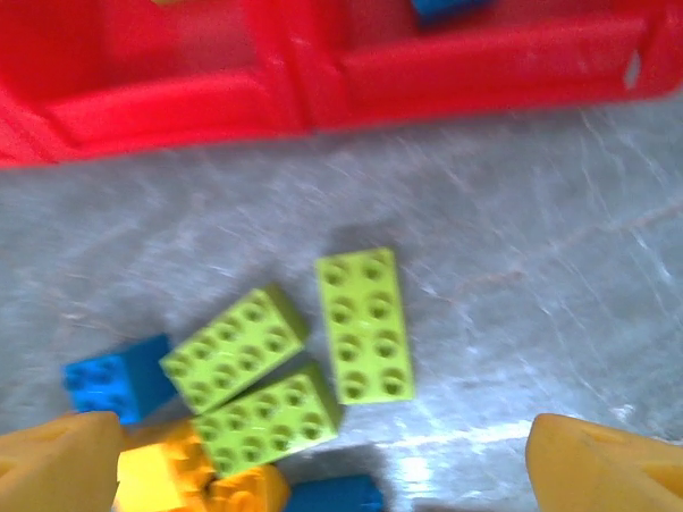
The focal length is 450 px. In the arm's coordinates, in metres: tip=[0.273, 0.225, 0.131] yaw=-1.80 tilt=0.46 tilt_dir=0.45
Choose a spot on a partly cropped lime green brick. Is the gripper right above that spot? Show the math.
Partly cropped lime green brick: pixel (359, 283)
Going straight down, the gripper lands at: (391, 333)
Error right in the picture ~ -0.013 m
Error up in the picture ~ 0.021 m
Picture right, in the arm's axes = (cos(yaw), sin(yaw)) = (cos(-1.80), sin(-1.80)) = (-0.227, -0.974)
Picture up, in the arm's axes = (-sin(yaw), cos(yaw)) = (0.974, -0.227)
Move = error right * picture right + error up * picture up = -0.013 * (-0.227, -0.974) + 0.021 * (0.974, -0.227) = (0.023, 0.008) m
Goal = tip + move = (0.273, 0.225) + (0.023, 0.008) = (0.296, 0.233) m
Distance to move = sqrt(0.023**2 + 0.008**2) = 0.024 m
Lined up (within 0.02 m)? 0.024 >= 0.02, so no
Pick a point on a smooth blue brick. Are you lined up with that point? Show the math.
Smooth blue brick: pixel (124, 380)
Going straight down, the gripper lands at: (391, 333)
Error right in the picture ~ -0.112 m
Error up in the picture ~ -0.024 m
Picture right, in the arm's axes = (cos(yaw), sin(yaw)) = (cos(-1.80), sin(-1.80)) = (-0.227, -0.974)
Picture up, in the arm's axes = (-sin(yaw), cos(yaw)) = (0.974, -0.227)
Move = error right * picture right + error up * picture up = -0.112 * (-0.227, -0.974) + (-0.024) * (0.974, -0.227) = (0.002, 0.115) m
Goal = tip + move = (0.273, 0.225) + (0.002, 0.115) = (0.275, 0.340) m
Distance to move = sqrt(0.002**2 + 0.115**2) = 0.115 m
Lined up (within 0.02 m)? 0.115 >= 0.02, so no
